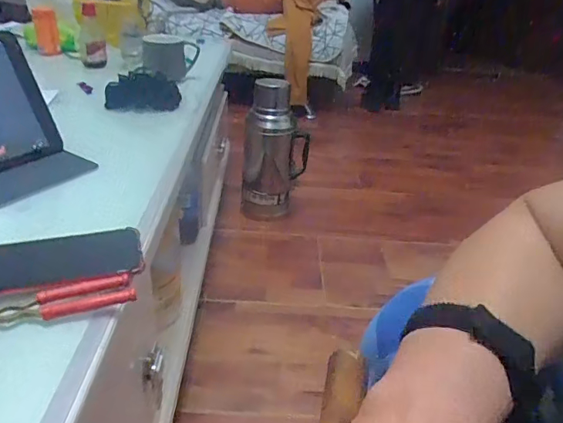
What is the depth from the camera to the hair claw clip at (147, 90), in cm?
85.5
